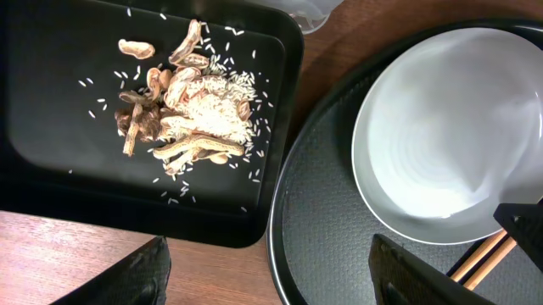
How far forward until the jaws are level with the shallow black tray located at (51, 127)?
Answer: 0.158 m.
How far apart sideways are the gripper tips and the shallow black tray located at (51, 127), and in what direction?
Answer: Left by 0.197 m.
